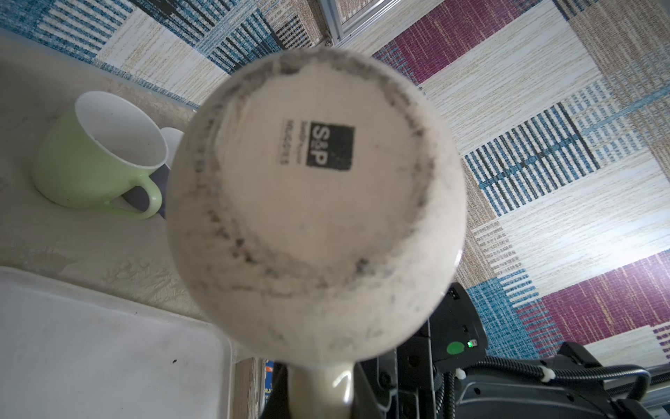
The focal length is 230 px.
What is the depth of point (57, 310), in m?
0.207
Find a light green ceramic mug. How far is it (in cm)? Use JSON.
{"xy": [98, 152], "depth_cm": 20.9}
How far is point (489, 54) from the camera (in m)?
0.551
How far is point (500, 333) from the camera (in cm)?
58.4
